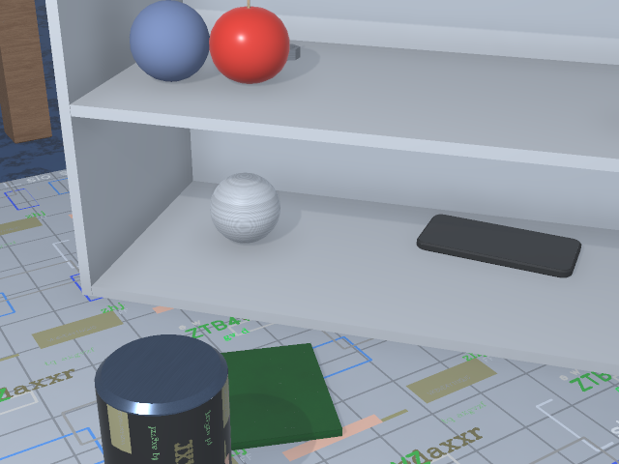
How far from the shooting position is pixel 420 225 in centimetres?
88.2

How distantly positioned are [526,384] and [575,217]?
0.272 m

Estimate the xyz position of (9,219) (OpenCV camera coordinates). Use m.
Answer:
(-0.308, -0.012, 0.908)

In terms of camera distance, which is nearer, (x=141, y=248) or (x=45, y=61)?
(x=141, y=248)

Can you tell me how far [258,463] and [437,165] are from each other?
414 mm

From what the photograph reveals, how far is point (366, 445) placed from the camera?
603 mm

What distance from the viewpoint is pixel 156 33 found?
2.322ft

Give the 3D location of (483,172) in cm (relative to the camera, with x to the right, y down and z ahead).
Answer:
(17.4, -6.0, 88.7)

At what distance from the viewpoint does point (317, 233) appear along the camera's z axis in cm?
86.5

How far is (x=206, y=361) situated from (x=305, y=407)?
0.149 m

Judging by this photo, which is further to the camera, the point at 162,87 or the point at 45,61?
the point at 45,61

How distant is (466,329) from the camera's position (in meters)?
0.715

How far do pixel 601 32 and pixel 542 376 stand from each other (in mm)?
328

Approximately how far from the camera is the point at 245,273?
794 mm

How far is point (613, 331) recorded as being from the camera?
714mm

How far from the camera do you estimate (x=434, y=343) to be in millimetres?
706

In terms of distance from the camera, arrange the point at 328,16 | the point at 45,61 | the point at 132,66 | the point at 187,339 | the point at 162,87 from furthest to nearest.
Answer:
1. the point at 45,61
2. the point at 328,16
3. the point at 132,66
4. the point at 162,87
5. the point at 187,339
